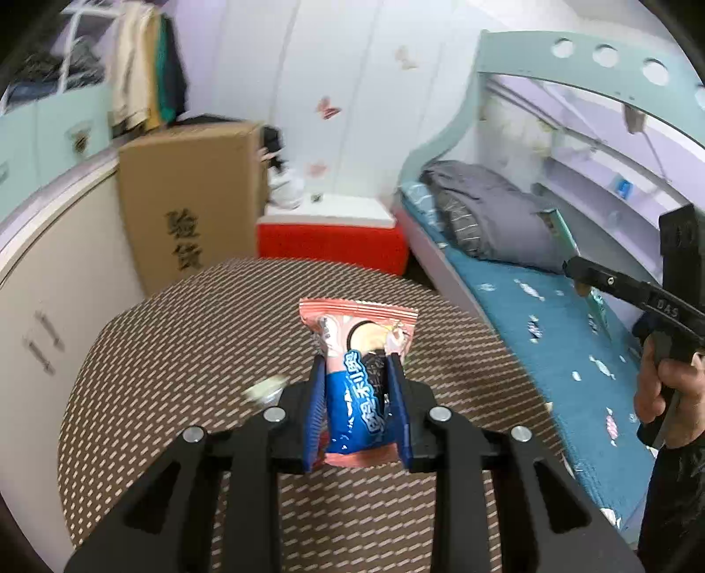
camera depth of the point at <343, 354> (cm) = 11.2
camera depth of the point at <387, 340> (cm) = 12.1
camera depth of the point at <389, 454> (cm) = 9.9
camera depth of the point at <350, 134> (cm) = 127.2
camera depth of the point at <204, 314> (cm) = 28.6
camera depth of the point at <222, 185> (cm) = 66.2
